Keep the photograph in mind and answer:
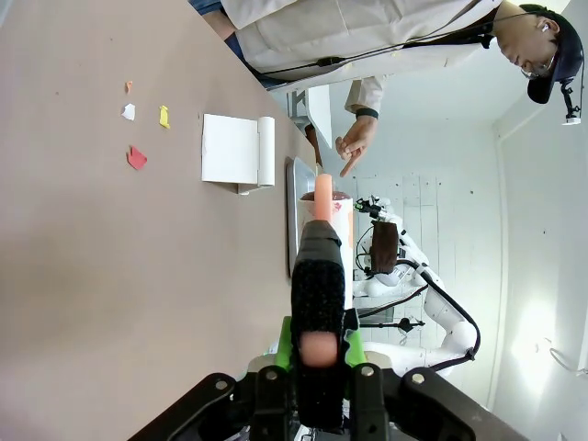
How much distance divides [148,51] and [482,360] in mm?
4251

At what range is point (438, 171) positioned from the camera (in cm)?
366.4

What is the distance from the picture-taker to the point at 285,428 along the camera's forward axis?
0.257ft

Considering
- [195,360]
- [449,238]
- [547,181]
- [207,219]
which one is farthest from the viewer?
[449,238]

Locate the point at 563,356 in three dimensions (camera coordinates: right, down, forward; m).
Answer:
(2.197, 1.065, 1.917)

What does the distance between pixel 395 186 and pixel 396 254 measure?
9.699 ft

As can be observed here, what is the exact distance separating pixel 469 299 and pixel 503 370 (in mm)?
961

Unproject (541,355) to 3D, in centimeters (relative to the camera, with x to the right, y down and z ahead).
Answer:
(225.8, 118.4, 227.5)

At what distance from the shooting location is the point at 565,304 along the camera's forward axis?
2020mm

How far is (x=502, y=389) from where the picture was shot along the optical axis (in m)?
2.970

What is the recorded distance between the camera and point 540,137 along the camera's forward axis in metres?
2.444

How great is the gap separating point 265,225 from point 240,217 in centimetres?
13.1

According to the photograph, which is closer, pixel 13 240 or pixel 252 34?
pixel 13 240

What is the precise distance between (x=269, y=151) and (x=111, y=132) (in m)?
0.256

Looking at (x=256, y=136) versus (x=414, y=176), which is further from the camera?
(x=414, y=176)

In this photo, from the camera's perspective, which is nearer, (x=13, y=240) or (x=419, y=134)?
(x=13, y=240)

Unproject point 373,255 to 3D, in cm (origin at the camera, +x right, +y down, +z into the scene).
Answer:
(25.0, 9.6, 103.1)

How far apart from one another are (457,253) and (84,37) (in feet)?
12.911

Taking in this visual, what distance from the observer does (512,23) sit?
1.822 ft

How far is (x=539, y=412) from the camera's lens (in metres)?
2.067

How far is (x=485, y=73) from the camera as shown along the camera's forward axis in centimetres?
258.5

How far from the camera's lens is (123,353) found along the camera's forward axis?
0.958ft

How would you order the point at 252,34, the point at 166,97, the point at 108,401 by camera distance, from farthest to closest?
the point at 252,34
the point at 166,97
the point at 108,401
